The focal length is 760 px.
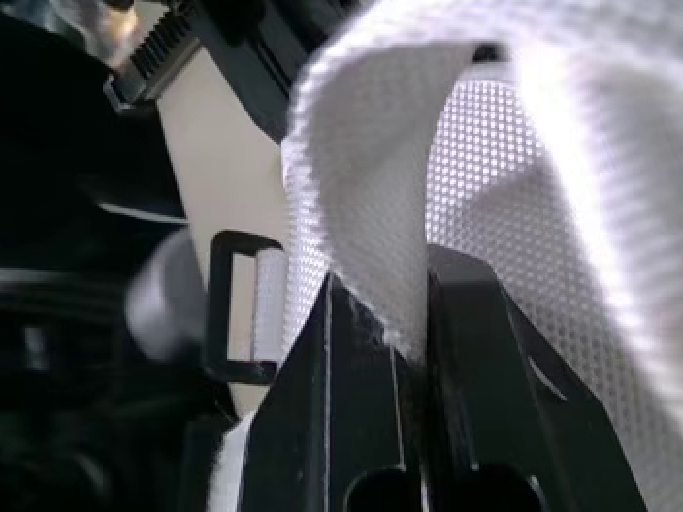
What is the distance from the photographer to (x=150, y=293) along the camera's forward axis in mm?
423

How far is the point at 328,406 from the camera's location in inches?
2.51

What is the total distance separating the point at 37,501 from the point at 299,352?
0.976 feet

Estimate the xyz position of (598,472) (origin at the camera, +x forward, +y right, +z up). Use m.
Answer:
(0.062, 0.021, -0.017)

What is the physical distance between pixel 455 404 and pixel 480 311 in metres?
0.011

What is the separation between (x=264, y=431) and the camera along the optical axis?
65 millimetres

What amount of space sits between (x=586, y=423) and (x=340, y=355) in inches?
0.85

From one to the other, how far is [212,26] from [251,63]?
0.014 m

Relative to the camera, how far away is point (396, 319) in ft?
0.228

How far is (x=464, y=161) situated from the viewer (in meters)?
0.113

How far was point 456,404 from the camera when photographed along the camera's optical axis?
6.4 cm

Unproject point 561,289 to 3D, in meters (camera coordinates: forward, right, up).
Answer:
(0.103, 0.030, -0.005)

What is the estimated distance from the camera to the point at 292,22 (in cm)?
15.3

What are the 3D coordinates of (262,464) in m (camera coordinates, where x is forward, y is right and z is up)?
(0.063, -0.006, -0.017)

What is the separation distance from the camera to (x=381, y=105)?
0.204ft

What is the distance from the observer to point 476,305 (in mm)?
72

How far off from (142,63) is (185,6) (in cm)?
6.5
